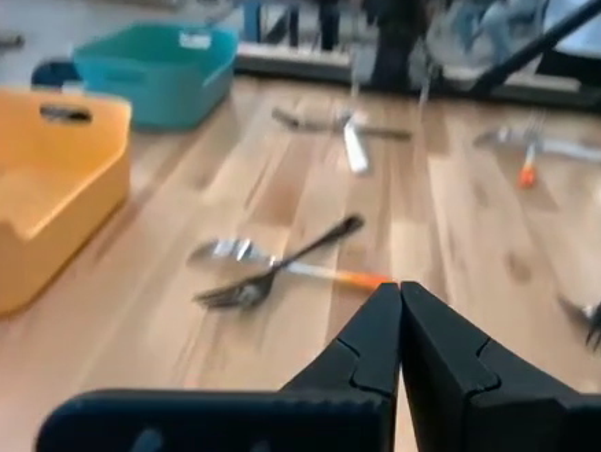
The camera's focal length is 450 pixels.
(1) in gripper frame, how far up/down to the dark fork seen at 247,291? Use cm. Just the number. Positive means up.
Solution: -10.0
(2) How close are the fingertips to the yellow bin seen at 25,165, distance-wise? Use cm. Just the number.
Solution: 44.8
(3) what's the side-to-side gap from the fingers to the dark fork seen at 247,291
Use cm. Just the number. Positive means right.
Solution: -9.5
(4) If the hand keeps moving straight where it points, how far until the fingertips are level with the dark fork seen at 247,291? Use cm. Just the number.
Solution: 19.2
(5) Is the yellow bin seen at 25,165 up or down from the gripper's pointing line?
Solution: down
